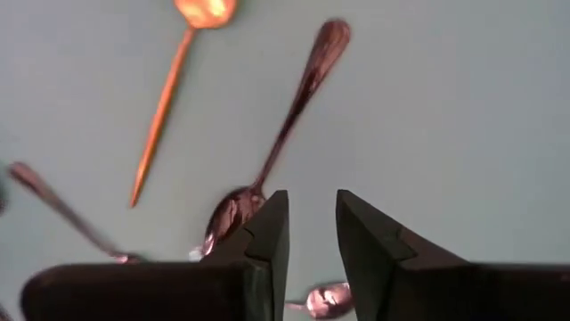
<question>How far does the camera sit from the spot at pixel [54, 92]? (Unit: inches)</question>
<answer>8.9 inches</answer>
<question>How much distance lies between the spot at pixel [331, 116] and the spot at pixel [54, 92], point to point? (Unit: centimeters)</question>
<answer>21.6 centimeters</answer>
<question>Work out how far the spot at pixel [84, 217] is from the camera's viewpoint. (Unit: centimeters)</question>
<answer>25.4 centimeters</answer>
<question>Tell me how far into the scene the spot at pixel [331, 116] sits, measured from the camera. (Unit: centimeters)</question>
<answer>20.8 centimeters</answer>
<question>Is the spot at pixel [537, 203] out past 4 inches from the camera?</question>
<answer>yes</answer>
